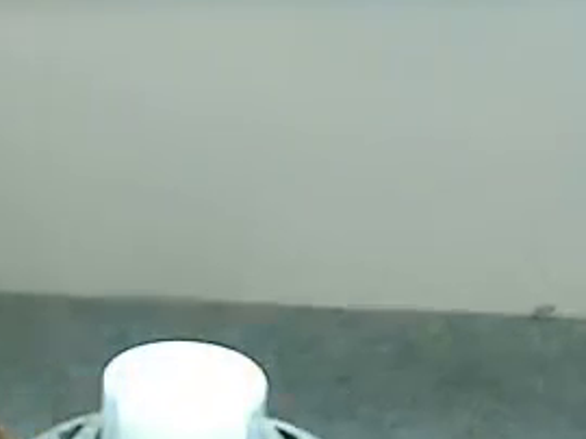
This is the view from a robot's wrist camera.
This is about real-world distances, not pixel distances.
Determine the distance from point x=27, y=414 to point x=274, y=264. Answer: Estimated: 17.5 centimeters.
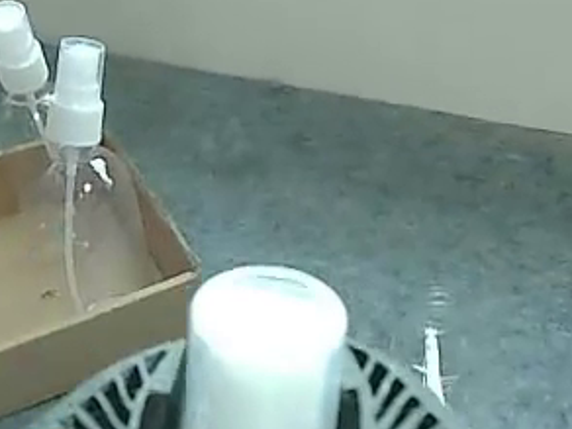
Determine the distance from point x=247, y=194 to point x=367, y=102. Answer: Estimated: 11.7 centimeters.
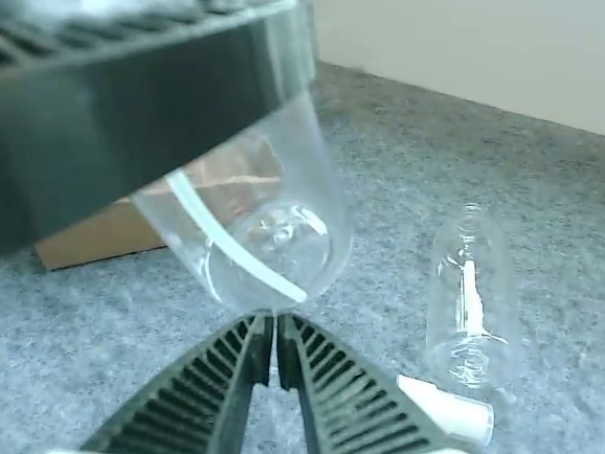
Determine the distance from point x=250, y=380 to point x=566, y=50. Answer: Estimated: 37.7 centimeters.
